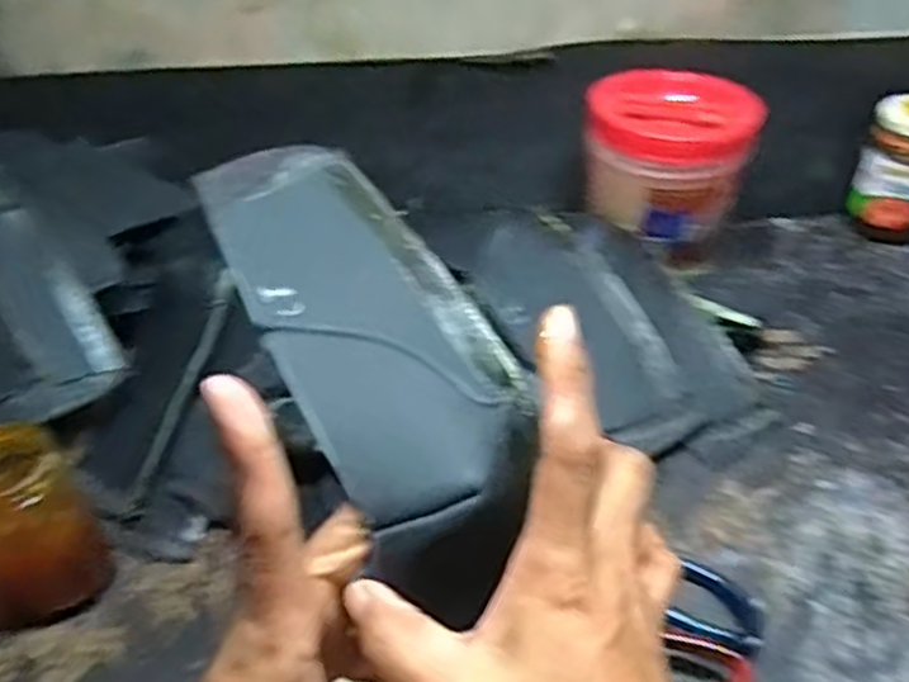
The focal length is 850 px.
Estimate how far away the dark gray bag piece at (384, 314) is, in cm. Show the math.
Opposite edges: (279, 148), (472, 499)
True size ≈ 15.5 cm
Size in pixels = sqrt((472 - 279)^2 + (499 - 148)^2) = 401 px
Distance = focal length * true size / size in pixels = 850 * 15.5 / 401 = 32.9 cm
